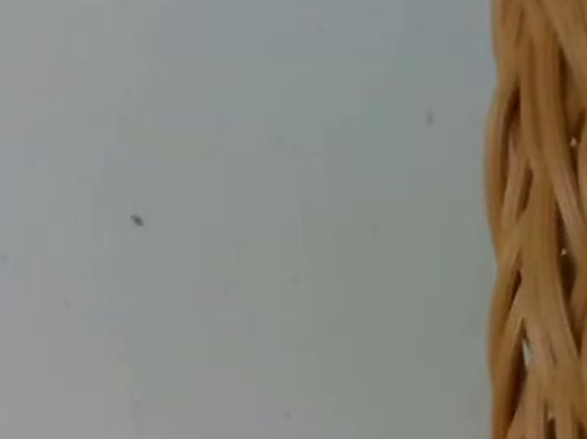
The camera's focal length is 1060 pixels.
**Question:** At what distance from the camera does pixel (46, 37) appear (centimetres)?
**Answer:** 21

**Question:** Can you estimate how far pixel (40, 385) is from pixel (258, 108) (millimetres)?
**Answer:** 70

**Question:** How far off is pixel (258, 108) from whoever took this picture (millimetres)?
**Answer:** 218

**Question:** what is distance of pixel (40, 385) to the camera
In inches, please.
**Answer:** 8

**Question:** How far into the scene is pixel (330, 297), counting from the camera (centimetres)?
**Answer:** 22

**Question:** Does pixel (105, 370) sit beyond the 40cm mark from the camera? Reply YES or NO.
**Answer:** NO

